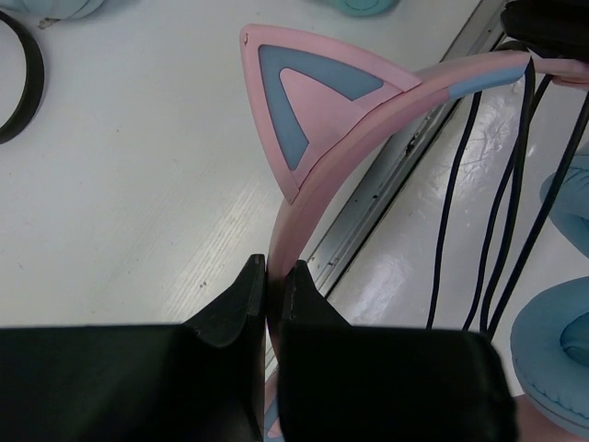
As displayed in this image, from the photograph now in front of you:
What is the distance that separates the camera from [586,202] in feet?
0.446

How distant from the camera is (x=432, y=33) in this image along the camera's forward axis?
393 millimetres

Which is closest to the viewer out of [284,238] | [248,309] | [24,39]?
[248,309]

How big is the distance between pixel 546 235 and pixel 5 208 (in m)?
0.613

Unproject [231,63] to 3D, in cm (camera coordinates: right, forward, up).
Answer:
(-6.9, 39.6, 17.6)

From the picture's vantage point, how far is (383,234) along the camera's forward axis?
40.1 cm

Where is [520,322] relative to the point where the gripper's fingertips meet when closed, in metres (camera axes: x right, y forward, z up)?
(0.121, 0.033, -0.034)

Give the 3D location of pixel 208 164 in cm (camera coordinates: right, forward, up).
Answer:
(-9.6, 40.2, 6.7)

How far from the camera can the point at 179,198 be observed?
1.327 ft

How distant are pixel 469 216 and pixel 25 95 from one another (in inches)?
19.49

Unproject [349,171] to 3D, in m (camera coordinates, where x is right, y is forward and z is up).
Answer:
(0.017, 0.109, 0.016)

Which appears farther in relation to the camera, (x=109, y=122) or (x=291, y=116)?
(x=109, y=122)

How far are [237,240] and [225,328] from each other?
33.6 cm

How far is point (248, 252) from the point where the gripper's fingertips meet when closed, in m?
0.263

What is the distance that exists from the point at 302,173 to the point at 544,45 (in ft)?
0.281

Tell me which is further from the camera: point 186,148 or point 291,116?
point 186,148

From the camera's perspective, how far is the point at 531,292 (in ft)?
1.341

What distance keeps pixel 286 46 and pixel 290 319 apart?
0.072 meters

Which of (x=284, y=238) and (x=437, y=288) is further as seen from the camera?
(x=437, y=288)

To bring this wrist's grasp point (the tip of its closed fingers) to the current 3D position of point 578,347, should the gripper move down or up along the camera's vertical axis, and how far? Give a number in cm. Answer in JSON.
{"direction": "down", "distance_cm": 4.0}

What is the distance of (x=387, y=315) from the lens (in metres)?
0.406

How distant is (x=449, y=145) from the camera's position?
398 mm

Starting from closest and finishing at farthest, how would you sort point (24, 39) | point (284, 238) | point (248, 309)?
point (248, 309)
point (284, 238)
point (24, 39)

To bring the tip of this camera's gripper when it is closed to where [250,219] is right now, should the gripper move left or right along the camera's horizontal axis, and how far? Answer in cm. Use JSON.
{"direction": "left", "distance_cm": 4.3}

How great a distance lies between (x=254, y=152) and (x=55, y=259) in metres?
0.258

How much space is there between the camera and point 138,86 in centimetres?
39.7

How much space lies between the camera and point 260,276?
0.114 meters
